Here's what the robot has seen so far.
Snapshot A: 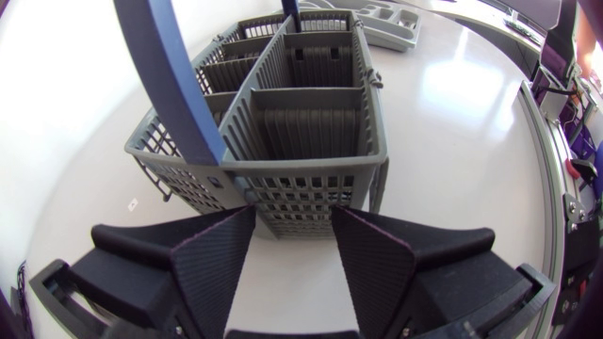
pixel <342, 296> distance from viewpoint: 138 millimetres.
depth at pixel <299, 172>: 94 millimetres.
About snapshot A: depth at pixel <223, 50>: 213 millimetres.
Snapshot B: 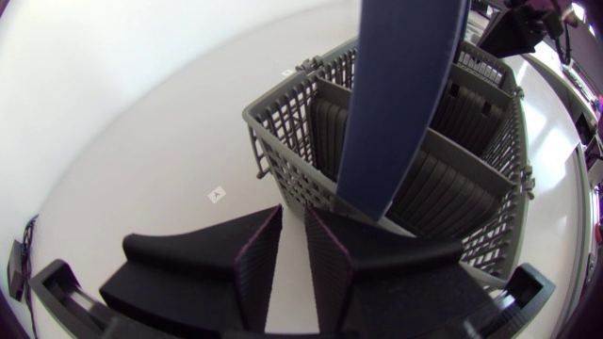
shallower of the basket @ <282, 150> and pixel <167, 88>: The basket @ <282, 150>.
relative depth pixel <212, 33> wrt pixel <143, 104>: 79 millimetres.
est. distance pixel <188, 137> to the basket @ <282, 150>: 219 millimetres.
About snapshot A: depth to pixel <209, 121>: 87 millimetres.
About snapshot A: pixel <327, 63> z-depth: 208 millimetres.
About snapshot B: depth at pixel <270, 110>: 143 millimetres.
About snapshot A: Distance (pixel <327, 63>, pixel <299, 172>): 157 millimetres.
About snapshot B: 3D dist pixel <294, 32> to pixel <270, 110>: 422 millimetres.
